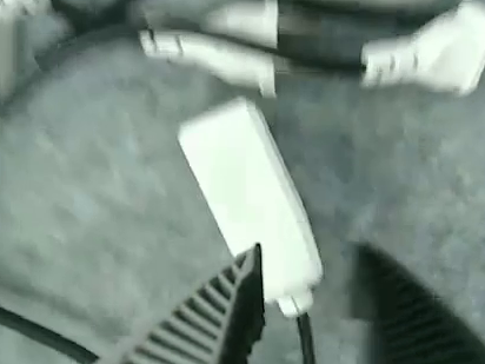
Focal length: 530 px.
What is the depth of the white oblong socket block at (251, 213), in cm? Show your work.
Real size ≈ 2.2 cm
Endpoints: (219, 229), (297, 191)
Apparent size = √((297 − 219)² + (229 − 191)²) = 87 px
Depth = focal length × real size / apparent size = 530 × 2.2 / 87 = 13.4 cm
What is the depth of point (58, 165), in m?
0.141
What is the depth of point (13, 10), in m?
0.122
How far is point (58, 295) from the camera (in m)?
0.144
